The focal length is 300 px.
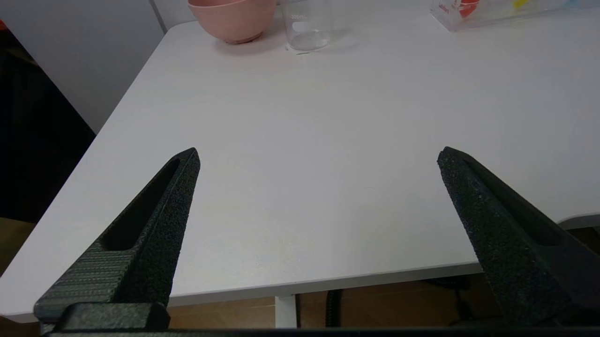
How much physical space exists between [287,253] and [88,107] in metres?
0.802

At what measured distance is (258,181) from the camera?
11.32 inches

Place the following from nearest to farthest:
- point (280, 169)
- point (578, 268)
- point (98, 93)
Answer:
point (578, 268) → point (280, 169) → point (98, 93)

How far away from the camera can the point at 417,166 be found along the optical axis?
0.269m

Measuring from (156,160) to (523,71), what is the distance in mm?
422

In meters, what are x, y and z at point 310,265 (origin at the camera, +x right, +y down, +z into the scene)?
(0.010, 0.073, 0.222)

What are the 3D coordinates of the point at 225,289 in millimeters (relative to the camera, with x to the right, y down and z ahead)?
(-52, 90, 219)

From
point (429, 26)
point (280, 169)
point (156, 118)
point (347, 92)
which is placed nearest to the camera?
point (280, 169)

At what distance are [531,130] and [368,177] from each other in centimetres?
15.9

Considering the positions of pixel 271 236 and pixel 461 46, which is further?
pixel 461 46

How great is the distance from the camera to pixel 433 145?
284mm

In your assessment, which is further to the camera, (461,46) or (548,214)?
(461,46)

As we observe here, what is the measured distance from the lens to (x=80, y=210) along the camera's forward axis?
298mm

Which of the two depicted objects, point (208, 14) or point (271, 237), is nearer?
point (271, 237)

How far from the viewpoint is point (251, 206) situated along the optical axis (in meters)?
0.268

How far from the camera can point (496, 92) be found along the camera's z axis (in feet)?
1.053

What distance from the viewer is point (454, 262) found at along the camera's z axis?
205 millimetres

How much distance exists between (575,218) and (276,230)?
22.1cm

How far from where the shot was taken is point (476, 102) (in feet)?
1.030

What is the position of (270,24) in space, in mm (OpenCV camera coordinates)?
(-48, -256, 544)

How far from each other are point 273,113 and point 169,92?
0.583 ft

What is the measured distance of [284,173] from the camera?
28.9 centimetres

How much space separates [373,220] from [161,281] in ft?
0.604
